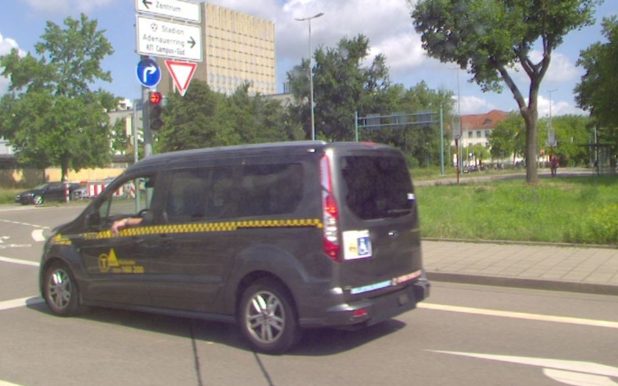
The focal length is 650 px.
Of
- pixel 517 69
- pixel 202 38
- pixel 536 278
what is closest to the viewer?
pixel 536 278

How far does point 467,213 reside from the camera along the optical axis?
52.7 feet

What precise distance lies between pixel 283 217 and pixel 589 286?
4732mm

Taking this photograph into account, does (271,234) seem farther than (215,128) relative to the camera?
No

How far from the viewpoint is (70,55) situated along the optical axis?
60.2 metres

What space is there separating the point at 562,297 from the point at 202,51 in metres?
10.0

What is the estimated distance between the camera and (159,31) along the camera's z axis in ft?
46.6

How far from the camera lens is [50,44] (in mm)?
59973

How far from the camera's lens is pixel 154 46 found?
1414cm

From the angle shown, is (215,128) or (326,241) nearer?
(326,241)

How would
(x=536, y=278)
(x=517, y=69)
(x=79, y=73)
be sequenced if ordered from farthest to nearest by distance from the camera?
(x=79, y=73) > (x=517, y=69) > (x=536, y=278)

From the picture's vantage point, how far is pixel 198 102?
7282cm

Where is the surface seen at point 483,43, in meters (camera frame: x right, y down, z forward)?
(7.04, -5.77, 25.64)

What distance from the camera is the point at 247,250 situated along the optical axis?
583cm

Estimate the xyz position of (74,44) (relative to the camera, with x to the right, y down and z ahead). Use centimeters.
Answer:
(-2080, -1276, 5914)

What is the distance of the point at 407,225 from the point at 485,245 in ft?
20.0

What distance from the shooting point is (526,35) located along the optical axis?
26211 millimetres

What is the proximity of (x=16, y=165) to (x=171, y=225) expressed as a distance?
64.9 metres

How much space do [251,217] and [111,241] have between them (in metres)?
1.86

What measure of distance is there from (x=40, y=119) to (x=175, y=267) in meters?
52.4

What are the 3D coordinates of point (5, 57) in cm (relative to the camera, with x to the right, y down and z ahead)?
(-2508, -1088, 5552)

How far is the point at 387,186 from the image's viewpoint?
6461 mm

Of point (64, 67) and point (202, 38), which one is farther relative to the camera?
point (64, 67)
